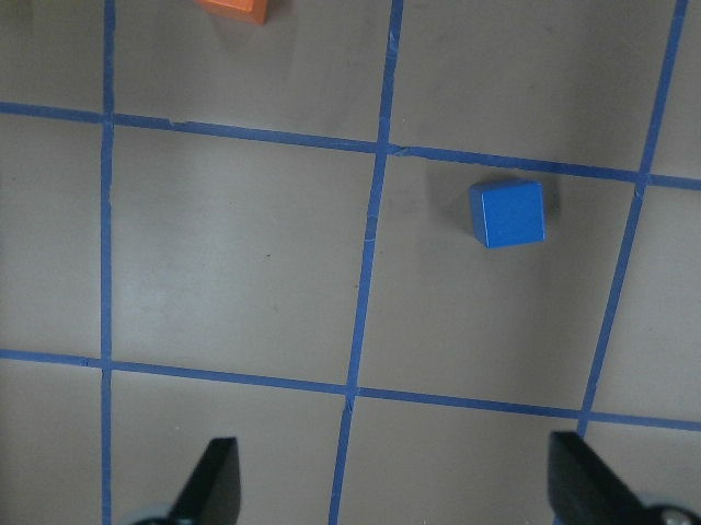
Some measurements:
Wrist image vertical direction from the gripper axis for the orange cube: up
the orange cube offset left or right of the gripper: 3.8 inches to the left
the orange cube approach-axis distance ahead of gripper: 10.4 inches
